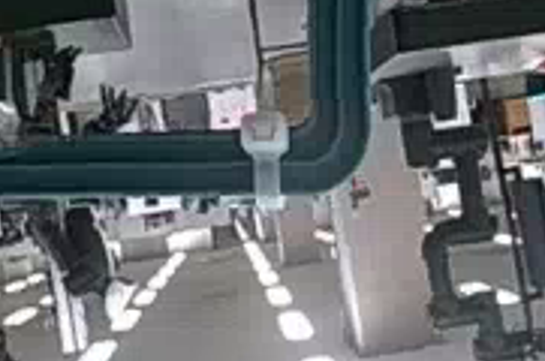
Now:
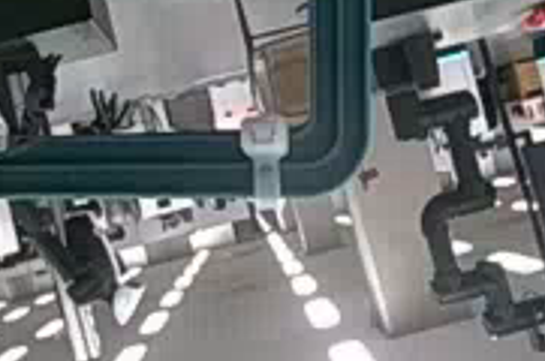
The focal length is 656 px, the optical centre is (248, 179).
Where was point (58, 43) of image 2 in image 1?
[79, 35]
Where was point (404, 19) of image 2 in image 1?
[430, 53]
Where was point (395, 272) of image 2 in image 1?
[373, 293]
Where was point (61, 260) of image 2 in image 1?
[60, 250]
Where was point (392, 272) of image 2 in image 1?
[370, 292]
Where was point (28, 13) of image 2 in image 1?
[51, 3]
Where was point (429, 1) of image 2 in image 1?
[456, 38]
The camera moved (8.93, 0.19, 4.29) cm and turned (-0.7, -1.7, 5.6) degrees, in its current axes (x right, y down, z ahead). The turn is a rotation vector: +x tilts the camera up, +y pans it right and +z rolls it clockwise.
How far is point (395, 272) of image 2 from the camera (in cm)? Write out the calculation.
In image 1: (373, 293)
Lens distortion: small
Corrected for the turn = (373, 293) rotated by (0.7, 1.7, -5.6) degrees = (403, 272)
Disparity in x = 403 − 395 = 8 px, too small to triangulate
Depth by eye ≈ 572.0 cm
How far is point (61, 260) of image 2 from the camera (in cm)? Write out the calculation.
In image 1: (60, 250)
Lens distortion: small
Corrected for the turn = (60, 250) rotated by (0.7, 1.7, -5.6) degrees = (88, 258)
Disparity in x = 88 − 61 = 27 px
Pixels from centre = 88 − 248 = -160 px
Depth = (focal length × move right − pixels from centre × move ahead) ÷ disparity = (656 × 8.93 − (-160) × 4.29) ÷ 27 = (5858.08 − (-686.4)) ÷ 27 = 6544.48 ÷ 27 = 242.4 cm
